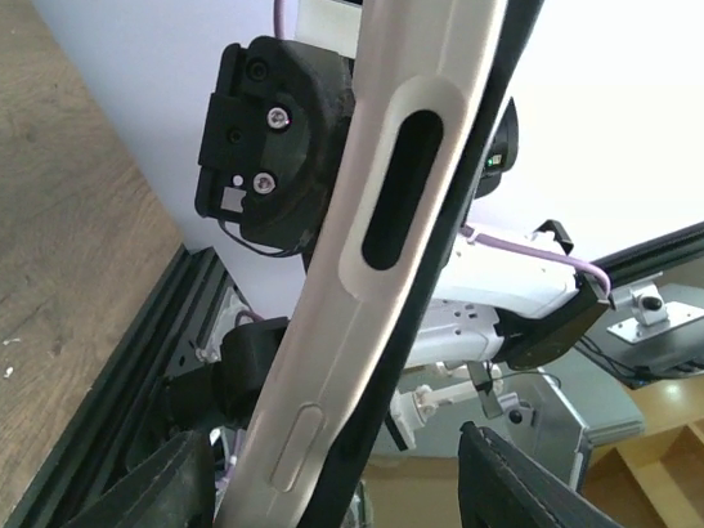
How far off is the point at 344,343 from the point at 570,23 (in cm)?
71.4

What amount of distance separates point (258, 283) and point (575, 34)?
56.0 cm

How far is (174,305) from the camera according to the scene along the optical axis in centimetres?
59.3

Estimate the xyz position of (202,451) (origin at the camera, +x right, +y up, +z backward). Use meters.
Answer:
(-0.026, -0.033, -0.086)

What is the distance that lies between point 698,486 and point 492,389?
137.76 inches

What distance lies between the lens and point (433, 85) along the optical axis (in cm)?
5.7

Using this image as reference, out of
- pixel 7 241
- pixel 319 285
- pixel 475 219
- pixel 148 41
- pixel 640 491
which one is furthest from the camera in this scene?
pixel 640 491

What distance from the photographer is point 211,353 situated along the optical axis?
0.617 m

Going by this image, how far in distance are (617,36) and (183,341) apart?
2.158 feet

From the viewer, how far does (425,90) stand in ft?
0.187

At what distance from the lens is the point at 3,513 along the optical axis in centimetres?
30.2

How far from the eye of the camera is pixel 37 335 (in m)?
0.384

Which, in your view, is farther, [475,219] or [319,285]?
[475,219]

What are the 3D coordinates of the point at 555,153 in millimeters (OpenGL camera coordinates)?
(286, 155, -722)

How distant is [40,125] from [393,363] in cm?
54.7

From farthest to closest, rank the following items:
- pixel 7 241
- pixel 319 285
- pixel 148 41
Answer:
pixel 148 41 → pixel 7 241 → pixel 319 285

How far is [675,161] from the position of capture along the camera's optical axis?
28.78 inches

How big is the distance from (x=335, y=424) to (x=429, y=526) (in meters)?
3.566

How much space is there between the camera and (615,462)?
3610 millimetres

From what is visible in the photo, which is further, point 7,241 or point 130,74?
point 130,74

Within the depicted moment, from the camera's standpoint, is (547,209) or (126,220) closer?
(126,220)

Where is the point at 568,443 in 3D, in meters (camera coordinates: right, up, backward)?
(0.325, -0.270, -0.759)

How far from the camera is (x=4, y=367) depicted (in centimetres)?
34.4
